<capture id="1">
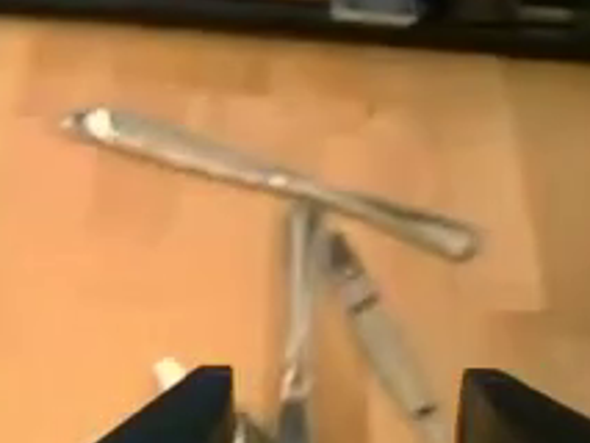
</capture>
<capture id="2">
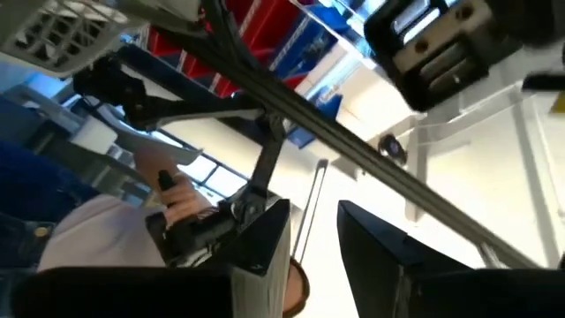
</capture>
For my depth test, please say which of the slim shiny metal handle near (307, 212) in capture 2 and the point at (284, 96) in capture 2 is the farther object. slim shiny metal handle near (307, 212) in capture 2
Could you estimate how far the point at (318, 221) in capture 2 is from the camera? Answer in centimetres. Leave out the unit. 290.3
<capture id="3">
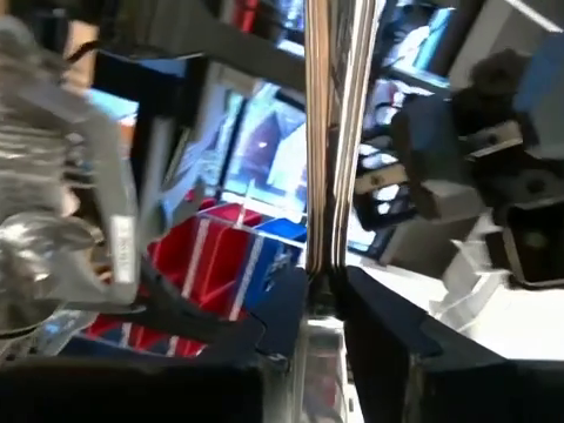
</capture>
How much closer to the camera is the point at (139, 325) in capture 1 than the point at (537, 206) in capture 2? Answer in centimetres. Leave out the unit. 154.9
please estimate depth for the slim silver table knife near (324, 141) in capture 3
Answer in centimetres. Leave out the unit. 11.1
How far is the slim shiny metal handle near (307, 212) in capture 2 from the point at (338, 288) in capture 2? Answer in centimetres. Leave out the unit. 78.3
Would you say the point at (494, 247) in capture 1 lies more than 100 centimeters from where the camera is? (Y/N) N
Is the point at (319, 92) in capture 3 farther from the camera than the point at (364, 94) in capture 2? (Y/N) N
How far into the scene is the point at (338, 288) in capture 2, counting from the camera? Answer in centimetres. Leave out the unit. 275.6
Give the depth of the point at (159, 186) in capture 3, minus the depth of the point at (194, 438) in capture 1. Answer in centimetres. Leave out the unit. 80.9
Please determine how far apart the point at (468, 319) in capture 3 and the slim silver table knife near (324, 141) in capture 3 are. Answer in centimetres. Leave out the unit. 346.9
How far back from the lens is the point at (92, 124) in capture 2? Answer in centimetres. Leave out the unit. 89.2
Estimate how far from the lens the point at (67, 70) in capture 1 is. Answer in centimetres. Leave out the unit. 51.5
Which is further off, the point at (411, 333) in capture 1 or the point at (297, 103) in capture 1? point at (297, 103) in capture 1
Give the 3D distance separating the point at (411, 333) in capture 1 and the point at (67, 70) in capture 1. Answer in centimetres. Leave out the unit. 24.8
